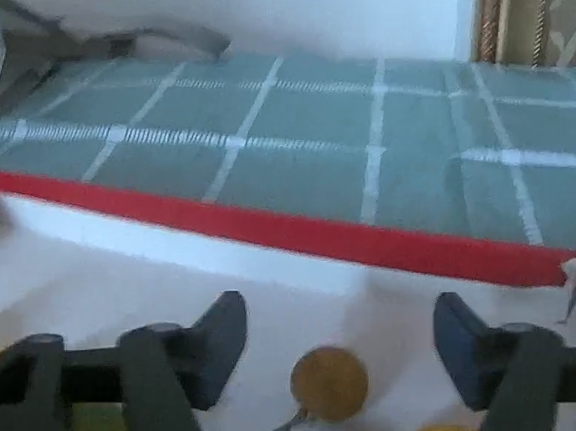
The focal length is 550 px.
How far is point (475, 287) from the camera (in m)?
0.221
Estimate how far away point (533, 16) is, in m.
0.540
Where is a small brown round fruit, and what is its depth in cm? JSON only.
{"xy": [328, 378], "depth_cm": 17.4}
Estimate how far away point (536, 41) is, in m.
0.553
